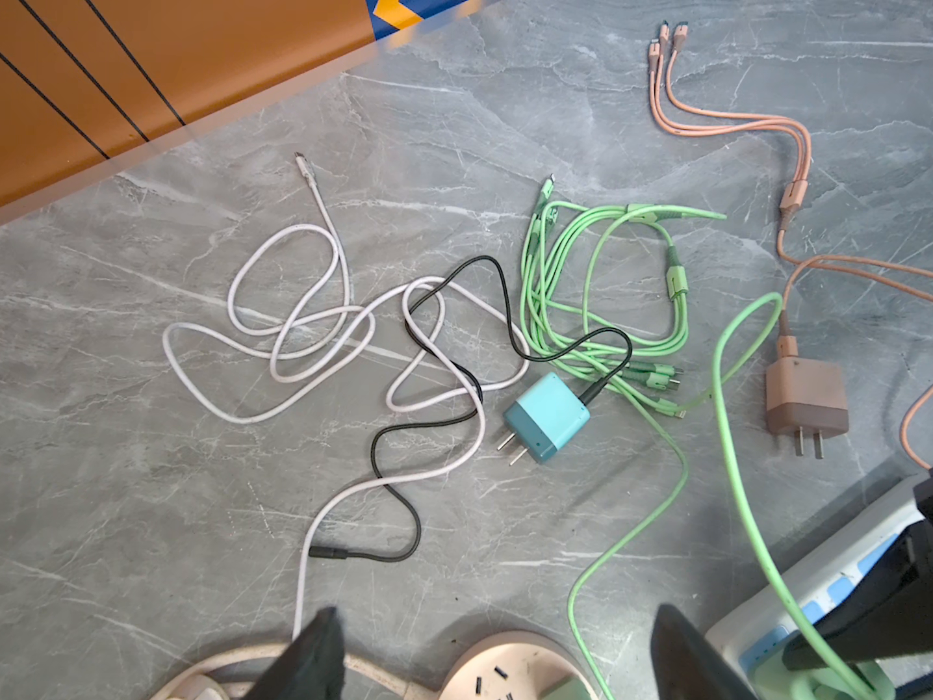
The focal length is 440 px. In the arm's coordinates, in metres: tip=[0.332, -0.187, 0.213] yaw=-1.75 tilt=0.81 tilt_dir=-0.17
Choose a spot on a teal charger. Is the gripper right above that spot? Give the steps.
Teal charger: pixel (546, 415)
Spot straight below the gripper: (498, 578)
Error right in the picture ≈ 0.032 m
Error up in the picture ≈ 0.092 m
Picture right, in the arm's axes = (cos(yaw), sin(yaw)) = (cos(-1.75), sin(-1.75)) = (-0.178, -0.984)
Picture up, in the arm's axes = (-sin(yaw), cos(yaw)) = (0.984, -0.178)
Move = error right * picture right + error up * picture up = 0.032 * (-0.178, -0.984) + 0.092 * (0.984, -0.178) = (0.085, -0.048) m
Goal = tip + move = (0.332, -0.187) + (0.085, -0.048) = (0.417, -0.235) m
Length of the move = sqrt(0.085^2 + (-0.048)^2) = 0.098 m
Lined up (within 0.02 m)? 0.098 >= 0.02, so no
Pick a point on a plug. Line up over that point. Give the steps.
Plug: pixel (807, 401)
Spot straight below the gripper: (498, 578)
Error right in the picture ≈ 0.204 m
Error up in the picture ≈ 0.100 m
Picture right, in the arm's axes = (cos(yaw), sin(yaw)) = (cos(-1.75), sin(-1.75)) = (-0.178, -0.984)
Picture up, in the arm's axes = (-sin(yaw), cos(yaw)) = (0.984, -0.178)
Move = error right * picture right + error up * picture up = 0.204 * (-0.178, -0.984) + 0.100 * (0.984, -0.178) = (0.062, -0.219) m
Goal = tip + move = (0.332, -0.187) + (0.062, -0.219) = (0.394, -0.406) m
Length of the move = sqrt(0.062^2 + (-0.219)^2) = 0.228 m
Lined up to begin with (within 0.02 m)? 0.228 >= 0.02, so no
